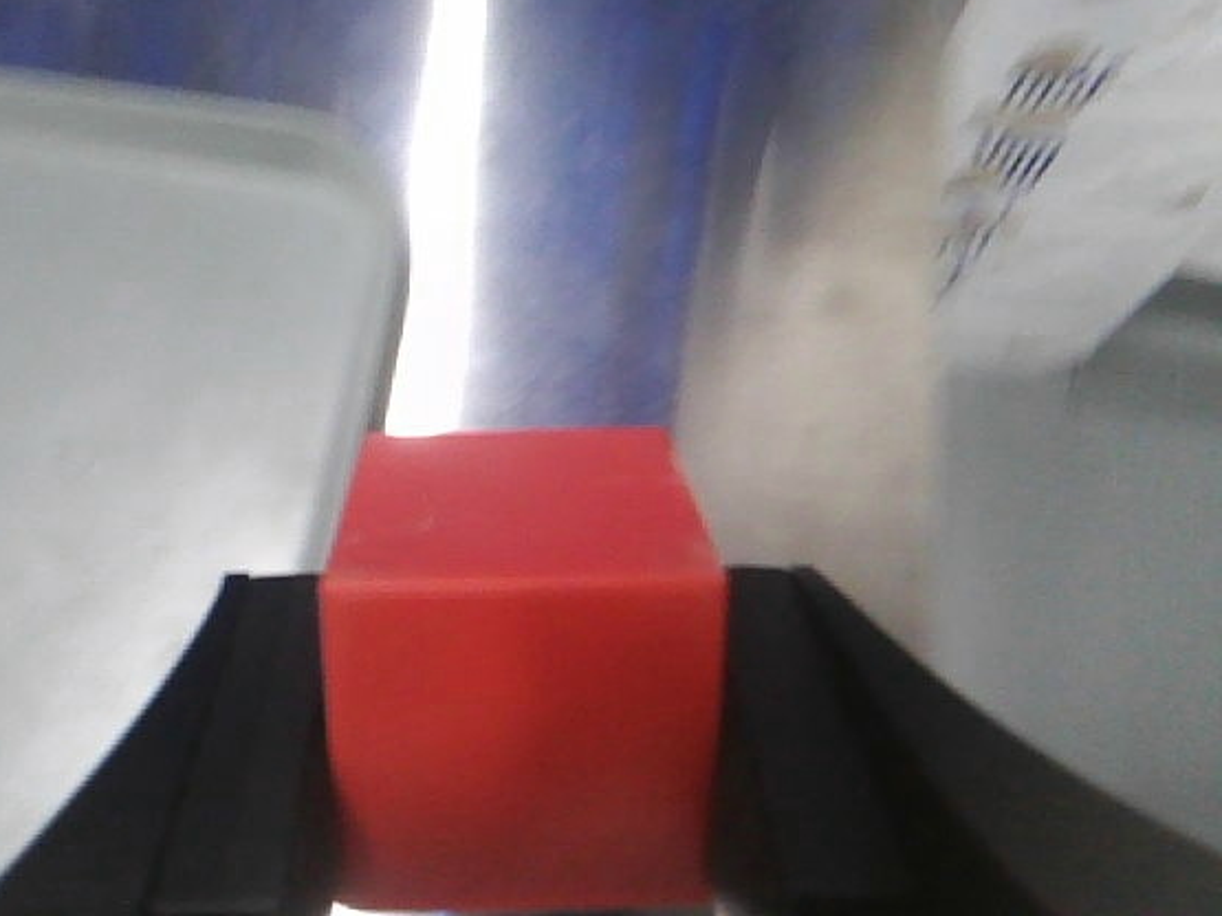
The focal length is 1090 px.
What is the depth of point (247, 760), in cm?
8.5
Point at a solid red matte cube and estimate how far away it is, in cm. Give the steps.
Position in the image: (525, 602)
Edge pixels: (326, 669), (721, 669)
Apparent span = 721 - 326 = 395 px
Actual span ~ 3.3 cm
Depth = focal length * actual span / apparent span = 1090 * 3.3 / 395 = 9.1 cm
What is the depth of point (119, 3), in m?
0.304
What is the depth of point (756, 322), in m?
0.276
